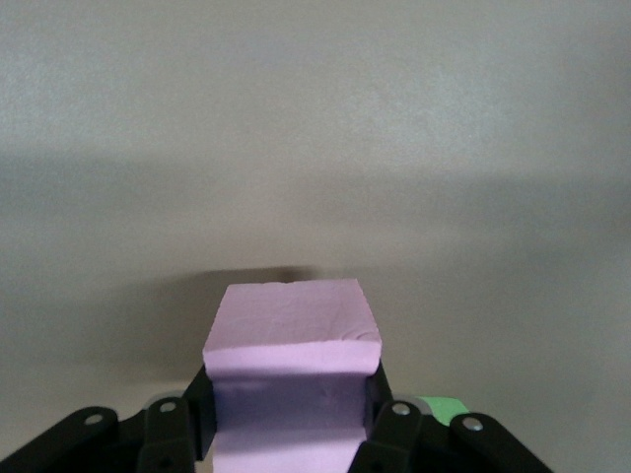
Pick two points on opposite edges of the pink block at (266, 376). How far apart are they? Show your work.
True span: about 5.5 cm
Edges: (210, 376), (366, 376)
Span in the image = 366 - 210 = 156 px
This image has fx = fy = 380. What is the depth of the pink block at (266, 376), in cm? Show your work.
Depth = focal length * true span / span in the image = 380 * 5.5 / 156 = 13.4 cm
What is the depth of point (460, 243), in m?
0.23
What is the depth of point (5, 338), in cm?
20.7
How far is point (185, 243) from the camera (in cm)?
21.0
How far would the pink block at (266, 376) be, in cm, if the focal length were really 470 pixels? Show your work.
Depth = focal length * true span / span in the image = 470 * 5.5 / 156 = 16.6 cm
